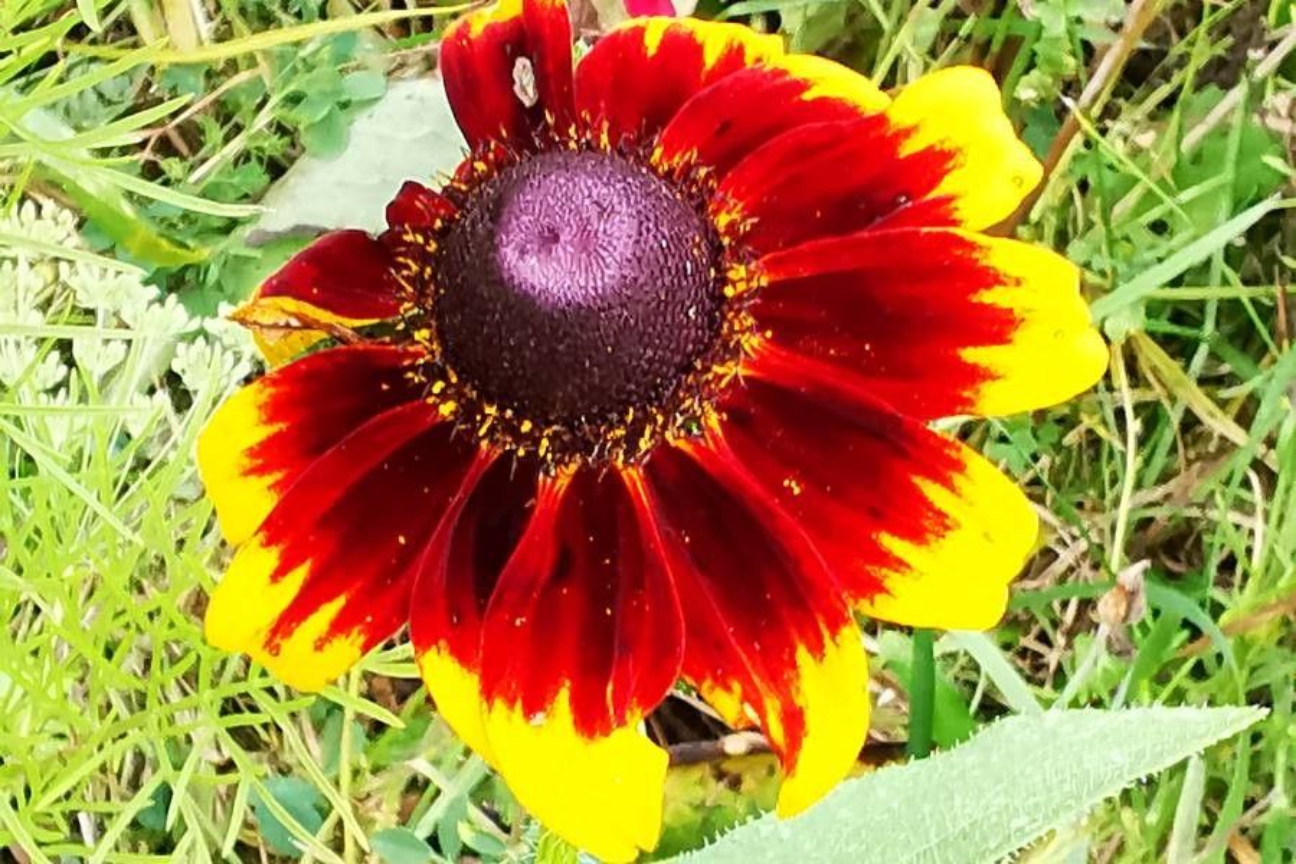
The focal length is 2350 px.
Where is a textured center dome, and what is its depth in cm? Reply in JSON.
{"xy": [576, 287], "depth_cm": 15.9}
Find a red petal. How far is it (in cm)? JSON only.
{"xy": [761, 617], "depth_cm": 16.6}
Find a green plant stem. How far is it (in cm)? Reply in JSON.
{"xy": [922, 694], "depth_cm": 19.0}
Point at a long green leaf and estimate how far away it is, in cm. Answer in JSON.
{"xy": [1180, 261], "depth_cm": 19.7}
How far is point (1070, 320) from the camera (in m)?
0.162
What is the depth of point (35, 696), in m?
0.187
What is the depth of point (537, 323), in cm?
16.0
